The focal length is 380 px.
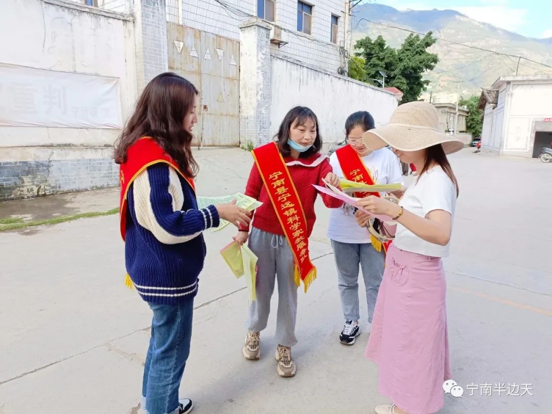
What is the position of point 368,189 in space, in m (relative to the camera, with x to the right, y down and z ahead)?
(0.40, -0.07, 1.64)

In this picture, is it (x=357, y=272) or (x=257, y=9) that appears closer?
(x=357, y=272)

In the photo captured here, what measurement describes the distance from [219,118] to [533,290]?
773 cm

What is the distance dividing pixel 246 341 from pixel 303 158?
1.13 m

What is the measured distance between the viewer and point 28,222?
15.8 feet

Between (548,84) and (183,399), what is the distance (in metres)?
23.5

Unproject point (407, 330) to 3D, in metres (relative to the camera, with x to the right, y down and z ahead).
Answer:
(0.54, 0.50, 1.55)

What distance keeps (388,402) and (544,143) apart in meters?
24.9

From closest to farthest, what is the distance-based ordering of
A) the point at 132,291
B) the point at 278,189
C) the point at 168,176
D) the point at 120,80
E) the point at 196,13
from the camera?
1. the point at 168,176
2. the point at 278,189
3. the point at 132,291
4. the point at 120,80
5. the point at 196,13

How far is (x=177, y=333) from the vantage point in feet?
5.04

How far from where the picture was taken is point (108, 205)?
585cm

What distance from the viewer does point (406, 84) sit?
69.4 ft

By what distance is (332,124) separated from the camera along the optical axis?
12977 mm

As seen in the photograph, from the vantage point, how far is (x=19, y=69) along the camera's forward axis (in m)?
5.70

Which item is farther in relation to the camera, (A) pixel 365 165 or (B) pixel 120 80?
(B) pixel 120 80

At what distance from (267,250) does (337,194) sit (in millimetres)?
673

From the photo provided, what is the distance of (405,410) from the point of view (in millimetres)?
1580

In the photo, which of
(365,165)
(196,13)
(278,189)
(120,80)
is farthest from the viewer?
(196,13)

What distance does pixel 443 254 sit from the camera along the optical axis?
5.04 feet

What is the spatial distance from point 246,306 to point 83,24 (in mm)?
5967

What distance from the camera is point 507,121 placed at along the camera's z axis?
20547mm

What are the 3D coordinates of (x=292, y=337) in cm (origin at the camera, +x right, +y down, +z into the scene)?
(9, 73, 214)

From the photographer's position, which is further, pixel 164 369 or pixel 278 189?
pixel 278 189
